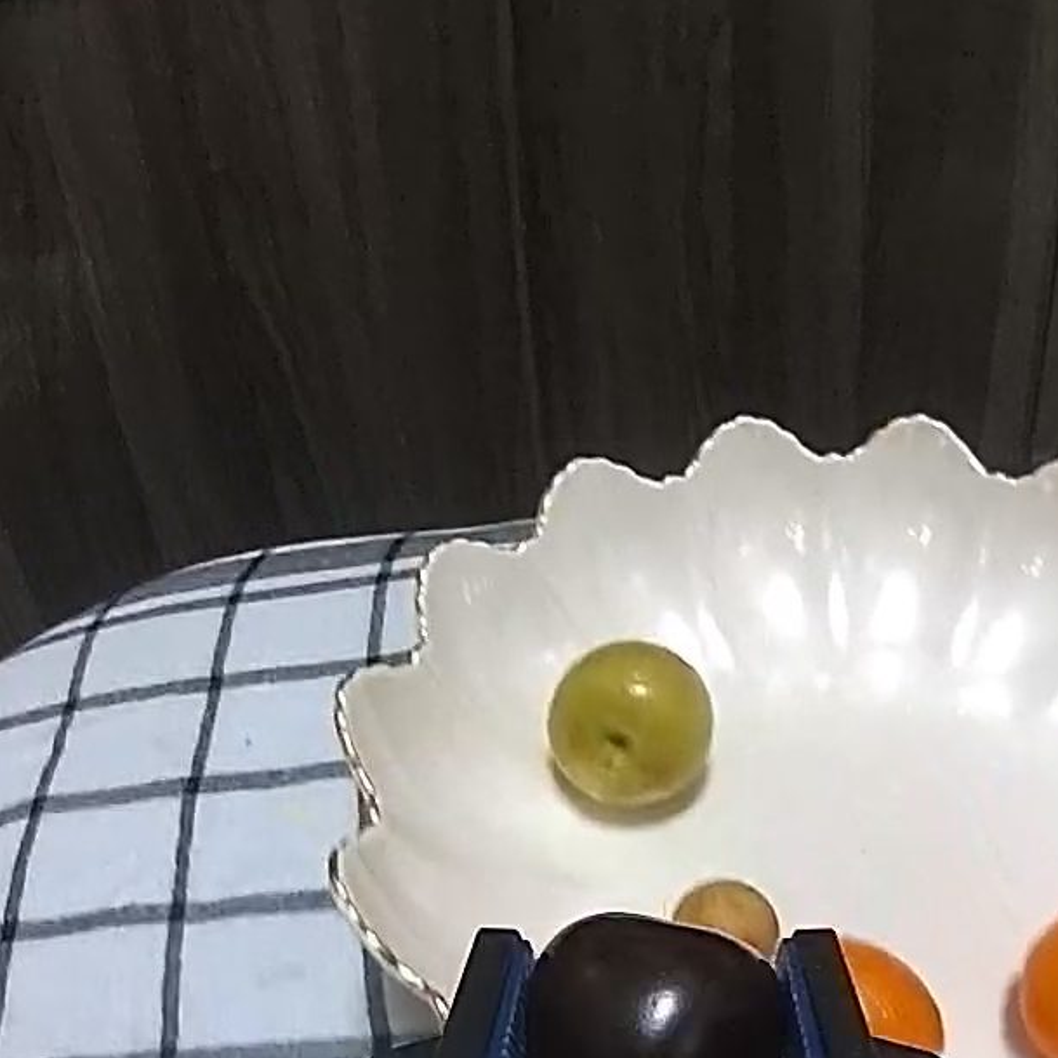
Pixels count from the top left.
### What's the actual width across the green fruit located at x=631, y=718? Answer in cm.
4.6 centimetres

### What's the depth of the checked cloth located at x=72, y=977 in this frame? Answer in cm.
27.5 centimetres

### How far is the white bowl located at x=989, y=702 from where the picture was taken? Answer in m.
0.348 metres

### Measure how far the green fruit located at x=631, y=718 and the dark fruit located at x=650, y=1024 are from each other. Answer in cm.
19.6 centimetres

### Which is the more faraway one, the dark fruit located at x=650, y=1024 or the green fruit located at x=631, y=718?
The green fruit

